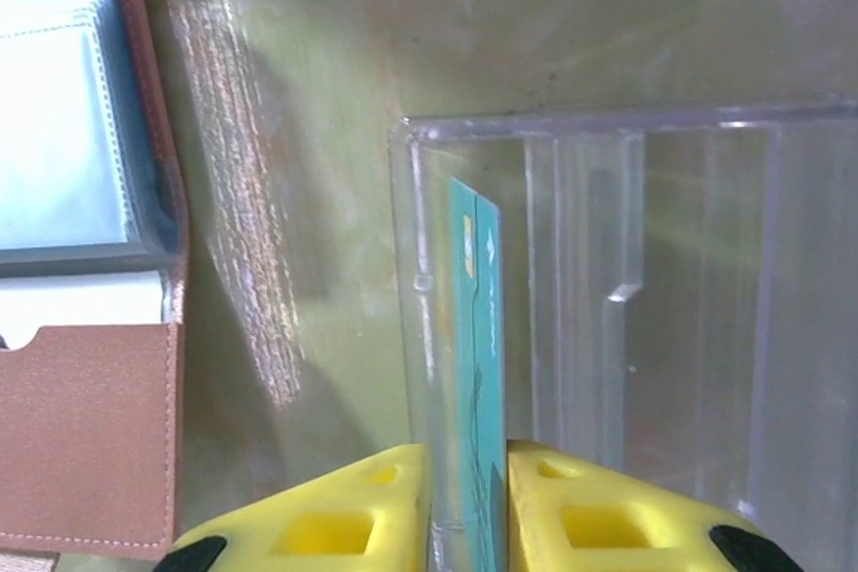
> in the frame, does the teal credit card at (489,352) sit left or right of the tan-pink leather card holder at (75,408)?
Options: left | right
right
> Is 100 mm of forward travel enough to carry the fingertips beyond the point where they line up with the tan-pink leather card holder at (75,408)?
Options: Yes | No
Yes
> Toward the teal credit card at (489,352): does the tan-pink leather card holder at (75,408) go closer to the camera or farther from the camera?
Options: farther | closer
closer
